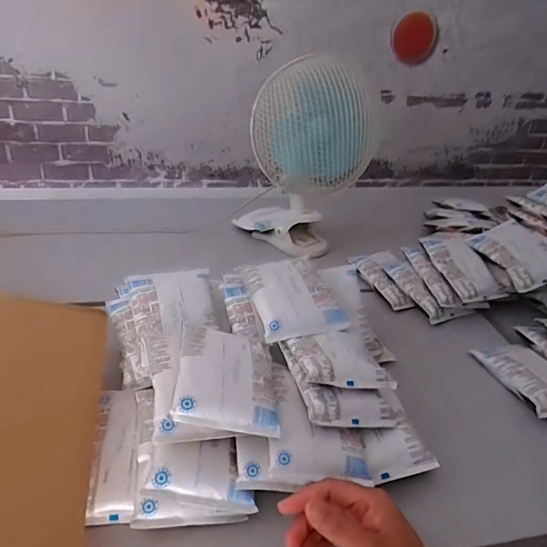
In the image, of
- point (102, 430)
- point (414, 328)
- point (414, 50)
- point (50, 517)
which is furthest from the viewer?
point (414, 50)

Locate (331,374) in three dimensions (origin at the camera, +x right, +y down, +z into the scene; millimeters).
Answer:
(56, 97, 453)

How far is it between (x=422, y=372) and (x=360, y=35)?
2.831 ft

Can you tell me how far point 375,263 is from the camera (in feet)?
2.570

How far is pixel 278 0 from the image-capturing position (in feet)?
3.496

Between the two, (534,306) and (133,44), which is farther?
(133,44)

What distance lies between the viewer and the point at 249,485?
408 mm

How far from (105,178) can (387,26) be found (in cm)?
80.6

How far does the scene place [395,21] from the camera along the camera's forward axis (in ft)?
3.842

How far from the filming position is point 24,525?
0.328 meters

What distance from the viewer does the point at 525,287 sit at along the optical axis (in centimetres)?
69.1

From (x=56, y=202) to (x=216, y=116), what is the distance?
17.75 inches

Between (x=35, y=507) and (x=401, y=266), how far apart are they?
1.907 feet

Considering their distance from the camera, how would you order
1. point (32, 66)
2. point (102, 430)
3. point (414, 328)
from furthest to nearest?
point (32, 66) > point (414, 328) > point (102, 430)

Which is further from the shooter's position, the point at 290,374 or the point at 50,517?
the point at 290,374

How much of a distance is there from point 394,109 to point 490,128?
0.362 m

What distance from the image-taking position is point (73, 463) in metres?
0.372

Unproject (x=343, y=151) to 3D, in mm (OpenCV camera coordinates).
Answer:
(114, -199, 768)

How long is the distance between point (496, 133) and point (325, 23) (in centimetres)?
70.4

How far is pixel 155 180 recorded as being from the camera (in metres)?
1.233

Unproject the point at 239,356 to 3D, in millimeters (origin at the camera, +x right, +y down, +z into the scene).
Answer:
(-34, 82, 466)

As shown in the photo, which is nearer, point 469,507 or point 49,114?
point 469,507

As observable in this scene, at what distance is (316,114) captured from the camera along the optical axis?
71.8 cm
